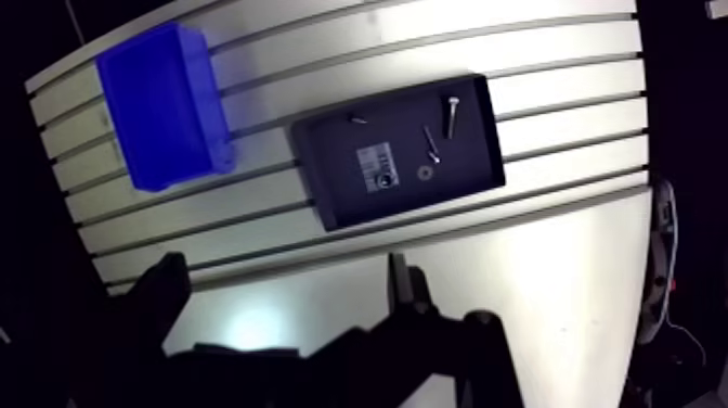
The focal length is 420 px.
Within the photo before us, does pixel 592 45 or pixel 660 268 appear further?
pixel 660 268

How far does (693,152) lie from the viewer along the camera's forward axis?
4.031ft

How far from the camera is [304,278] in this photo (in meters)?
0.512

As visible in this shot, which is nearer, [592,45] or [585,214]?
[592,45]

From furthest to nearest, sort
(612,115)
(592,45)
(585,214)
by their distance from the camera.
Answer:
(585,214), (612,115), (592,45)

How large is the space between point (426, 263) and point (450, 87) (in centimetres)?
21.2

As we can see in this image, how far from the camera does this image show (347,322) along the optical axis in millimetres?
537

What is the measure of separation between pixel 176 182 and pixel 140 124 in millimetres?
80

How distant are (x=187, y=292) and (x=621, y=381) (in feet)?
2.425

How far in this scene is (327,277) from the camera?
0.512 metres

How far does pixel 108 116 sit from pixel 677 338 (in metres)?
2.628

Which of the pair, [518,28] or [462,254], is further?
[462,254]

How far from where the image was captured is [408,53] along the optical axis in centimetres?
41.7

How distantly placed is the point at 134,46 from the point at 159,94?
0.280 feet

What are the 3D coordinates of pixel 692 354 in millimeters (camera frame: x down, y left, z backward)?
(837, -2008, -1799)

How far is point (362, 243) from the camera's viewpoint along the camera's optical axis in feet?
1.651

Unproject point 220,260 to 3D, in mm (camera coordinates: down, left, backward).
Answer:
(59, 181, -518)

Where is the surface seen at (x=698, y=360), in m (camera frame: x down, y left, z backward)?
(0.897, -2.089, -1.810)

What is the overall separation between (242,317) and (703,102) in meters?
1.649

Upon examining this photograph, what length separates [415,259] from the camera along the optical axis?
503 mm

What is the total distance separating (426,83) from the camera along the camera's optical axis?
0.420m

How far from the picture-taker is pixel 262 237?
50.0cm

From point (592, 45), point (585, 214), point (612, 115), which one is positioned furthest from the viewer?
point (585, 214)
